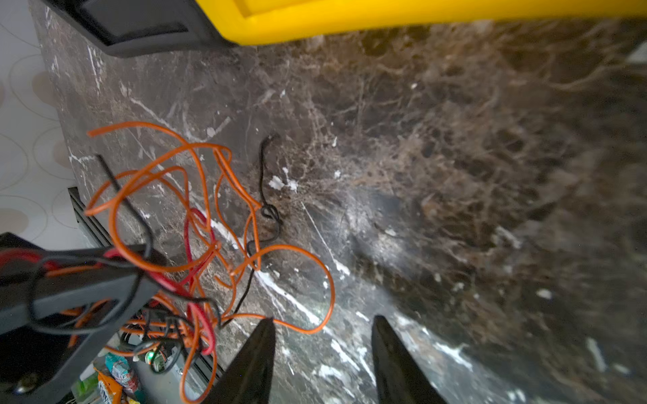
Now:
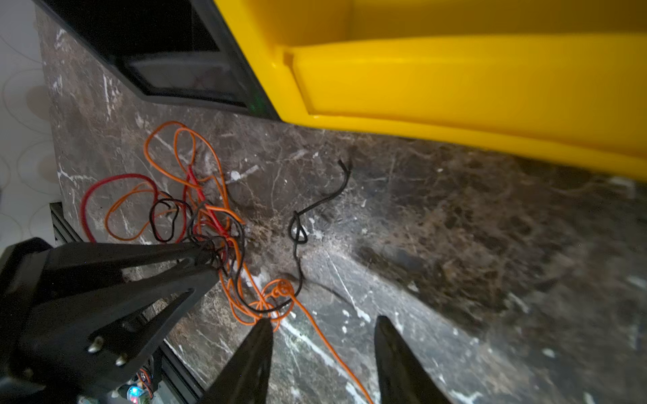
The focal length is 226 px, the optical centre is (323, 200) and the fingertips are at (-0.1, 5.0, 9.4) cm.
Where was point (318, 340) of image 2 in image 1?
[301, 298]
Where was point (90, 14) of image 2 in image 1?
out of view
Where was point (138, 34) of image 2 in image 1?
out of view
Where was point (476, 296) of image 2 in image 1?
[460, 234]
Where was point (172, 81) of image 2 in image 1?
[122, 20]
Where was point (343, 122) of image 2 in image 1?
[284, 21]
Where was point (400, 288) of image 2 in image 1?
[377, 234]
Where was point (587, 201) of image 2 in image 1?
[595, 94]
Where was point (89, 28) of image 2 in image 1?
out of view
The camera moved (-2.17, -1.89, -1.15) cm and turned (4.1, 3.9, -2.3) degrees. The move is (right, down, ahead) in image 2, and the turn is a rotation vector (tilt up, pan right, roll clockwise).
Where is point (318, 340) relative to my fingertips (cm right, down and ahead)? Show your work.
Match in image 1: (301, 298)
Lens distortion: small
Without the rotation = (301, 298) rotated by (-4.1, -3.9, 2.3) degrees = (280, 318)
Parallax in x = 280 - 318 = -38 px
Pixels from centre = 280 - 323 = -43 px
Depth = (focal length * move right - pixels from centre * move ahead) / parallax = (226 * (-2.17) - (-43) * (-1.15)) / (-38) = (-490.42 - 49.45) / (-38) = -539.87 / (-38) = 14.2 cm
Right of the camera ~ -0.3 cm
Down from the camera ~ 8.2 cm
Offset = (right, down, depth) - fingertips = (-0.3, 8.2, 14.2) - (-0.1, 5.0, 9.4) = (-0.2, 3.2, 4.8) cm
Is that point where the fingertips would close? no
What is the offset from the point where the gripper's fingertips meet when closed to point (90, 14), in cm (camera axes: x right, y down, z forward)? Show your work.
Match in image 1: out of view, so can't triangulate
Depth by eye ~ 11.5 cm
Right of the camera ~ -11.9 cm
Down from the camera ~ -8.9 cm
Offset = (right, down, depth) - fingertips = (-11.9, -8.9, 11.5) - (-0.1, 5.0, 9.4) = (-11.8, -13.9, 2.1) cm
Is that point where the fingertips would close? no
